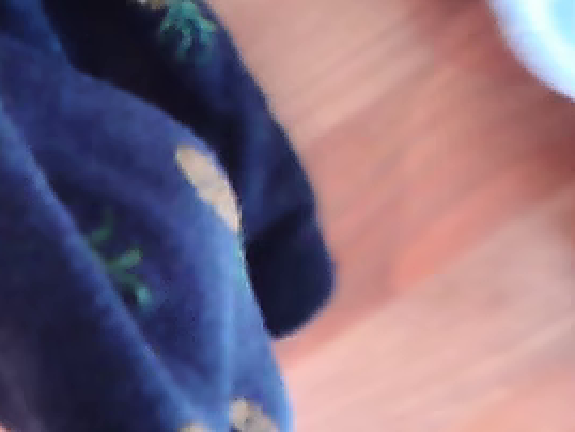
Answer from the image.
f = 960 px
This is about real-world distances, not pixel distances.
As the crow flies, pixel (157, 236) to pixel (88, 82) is 3 centimeters.
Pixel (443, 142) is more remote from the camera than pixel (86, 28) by 5 centimeters.
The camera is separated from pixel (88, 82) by 14 centimeters.
